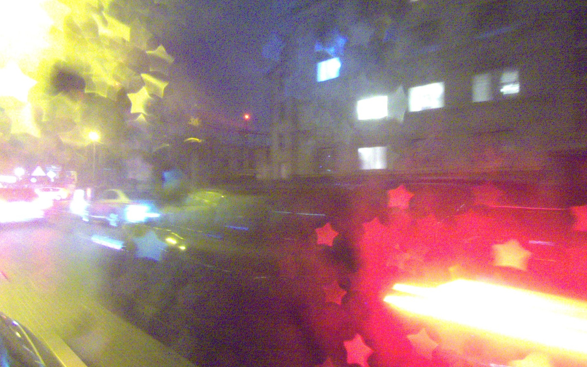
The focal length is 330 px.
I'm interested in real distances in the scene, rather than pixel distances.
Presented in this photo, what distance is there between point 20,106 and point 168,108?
9289 millimetres

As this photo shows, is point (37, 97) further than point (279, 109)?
No

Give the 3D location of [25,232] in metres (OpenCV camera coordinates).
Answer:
(-7.96, 1.41, 9.58)

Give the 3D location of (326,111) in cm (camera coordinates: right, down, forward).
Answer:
(217, -469, 2179)

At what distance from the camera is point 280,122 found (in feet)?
110

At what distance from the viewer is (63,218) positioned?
13516 mm

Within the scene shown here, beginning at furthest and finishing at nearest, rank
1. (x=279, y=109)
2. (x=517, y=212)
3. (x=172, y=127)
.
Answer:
(x=279, y=109), (x=172, y=127), (x=517, y=212)

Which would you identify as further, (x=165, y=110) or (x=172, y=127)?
(x=165, y=110)

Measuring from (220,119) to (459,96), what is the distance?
1226cm

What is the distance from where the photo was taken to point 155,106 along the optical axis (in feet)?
85.3

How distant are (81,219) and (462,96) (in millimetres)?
18136

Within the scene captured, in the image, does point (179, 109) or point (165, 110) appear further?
point (165, 110)

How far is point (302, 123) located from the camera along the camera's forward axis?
74.8ft

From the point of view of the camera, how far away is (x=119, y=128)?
991 inches

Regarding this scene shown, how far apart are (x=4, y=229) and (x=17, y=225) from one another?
0.69 m

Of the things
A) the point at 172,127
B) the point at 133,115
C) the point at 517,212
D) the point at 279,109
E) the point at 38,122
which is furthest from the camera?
the point at 279,109

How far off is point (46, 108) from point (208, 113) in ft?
41.2

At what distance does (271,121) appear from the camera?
116 ft

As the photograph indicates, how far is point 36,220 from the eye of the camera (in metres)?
11.9

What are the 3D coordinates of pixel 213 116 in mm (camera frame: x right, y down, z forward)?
(-4467, -3647, 18078)

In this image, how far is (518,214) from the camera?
159cm

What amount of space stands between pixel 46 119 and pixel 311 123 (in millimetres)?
17137

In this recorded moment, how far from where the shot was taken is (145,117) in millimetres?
23842
